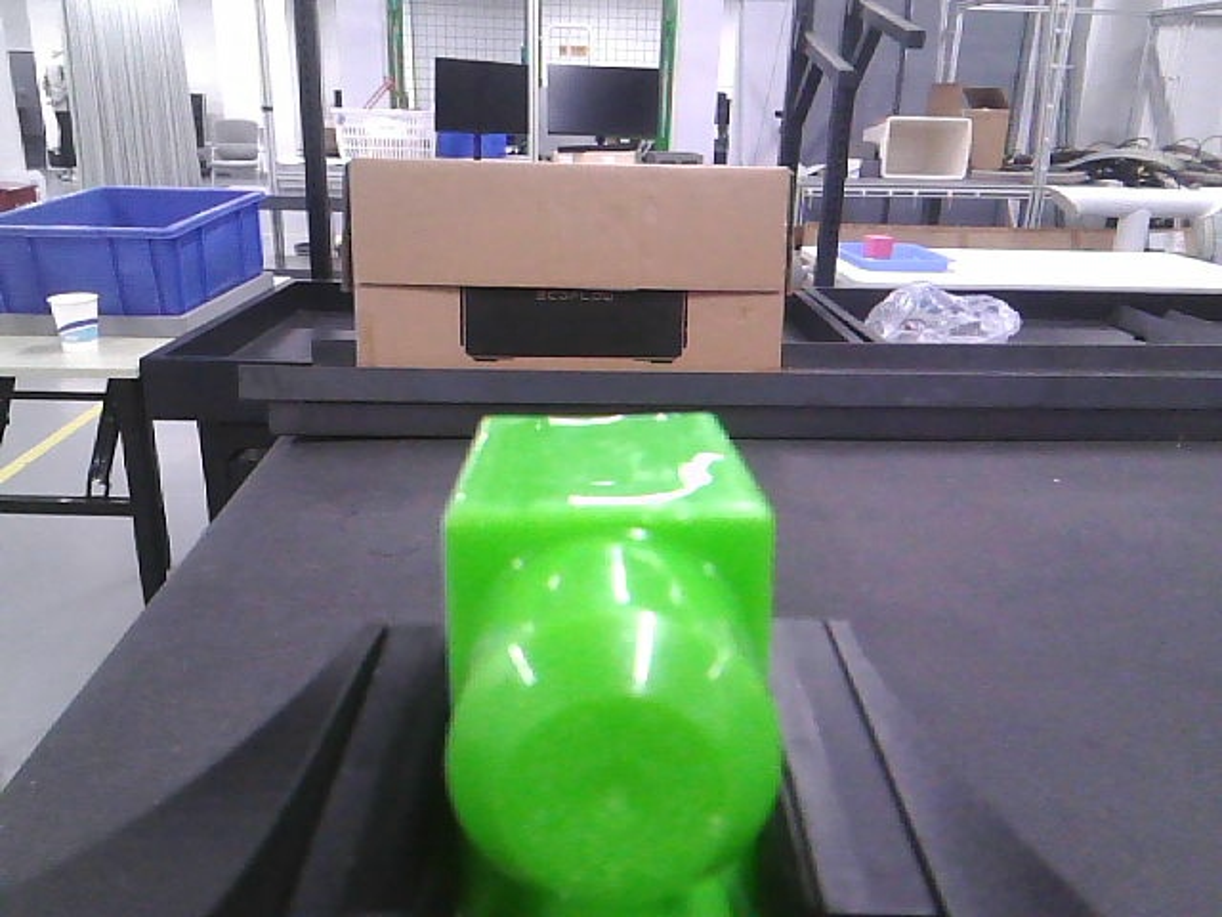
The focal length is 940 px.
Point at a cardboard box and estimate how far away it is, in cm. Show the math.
Pixel: (569, 260)
Opposite edges: (352, 263), (786, 270)
Span in pixels = √((786 - 352)² + (270 - 263)²) = 434 px
Physical span ≈ 44.0 cm
Distance = focal length · physical span / span in pixels = 940 · 44.0 / 434 = 95.3 cm
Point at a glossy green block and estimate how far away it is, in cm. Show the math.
Pixel: (608, 575)
Opposite edges: (446, 666), (769, 664)
Span in pixels = √((769 - 446)² + (666 - 664)²) = 323 px
Physical span ≈ 2.9 cm
Distance = focal length · physical span / span in pixels = 940 · 2.9 / 323 = 8.4 cm
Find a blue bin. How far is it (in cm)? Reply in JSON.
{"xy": [125, 251], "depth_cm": 139.1}
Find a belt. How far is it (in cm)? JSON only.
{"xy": [993, 575], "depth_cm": 73.5}
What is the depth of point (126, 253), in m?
1.392
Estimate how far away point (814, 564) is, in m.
0.742
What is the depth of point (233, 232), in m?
1.599
